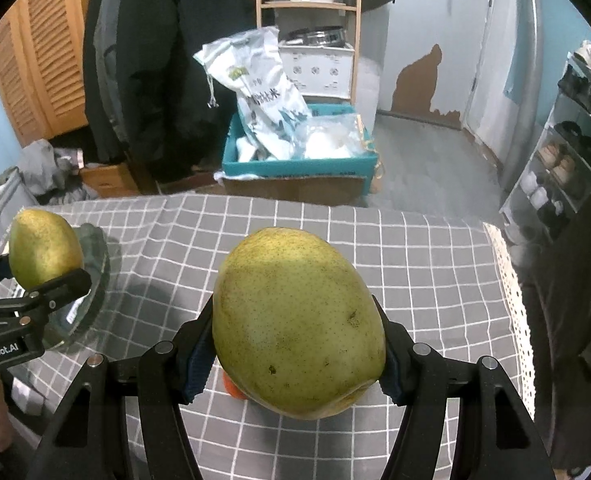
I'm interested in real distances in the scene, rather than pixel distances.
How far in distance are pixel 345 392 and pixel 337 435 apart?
0.214 metres

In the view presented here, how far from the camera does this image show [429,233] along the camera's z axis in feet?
1.157

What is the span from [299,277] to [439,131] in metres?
1.783

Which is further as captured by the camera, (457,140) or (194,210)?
(457,140)

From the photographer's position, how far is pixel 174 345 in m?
0.075

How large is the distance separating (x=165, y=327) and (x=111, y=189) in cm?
89.1

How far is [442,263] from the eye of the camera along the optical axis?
0.336 meters

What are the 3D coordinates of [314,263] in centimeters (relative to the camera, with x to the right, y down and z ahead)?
(0.6, 0.8, 8.6)

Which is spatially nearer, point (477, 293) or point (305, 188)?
point (477, 293)

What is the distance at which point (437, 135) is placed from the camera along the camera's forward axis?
1343 mm

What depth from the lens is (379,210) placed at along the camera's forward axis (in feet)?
1.239

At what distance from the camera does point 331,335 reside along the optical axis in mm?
72

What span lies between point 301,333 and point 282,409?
3.1 centimetres

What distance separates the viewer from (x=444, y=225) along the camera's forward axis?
35.4 cm

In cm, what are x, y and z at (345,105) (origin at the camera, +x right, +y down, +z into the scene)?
(15.8, -42.0, 69.2)

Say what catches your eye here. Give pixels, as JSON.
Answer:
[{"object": "orange", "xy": [234, 388]}, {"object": "plate", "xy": [96, 282]}]

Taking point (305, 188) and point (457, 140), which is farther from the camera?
point (457, 140)

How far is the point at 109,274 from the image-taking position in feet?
1.028
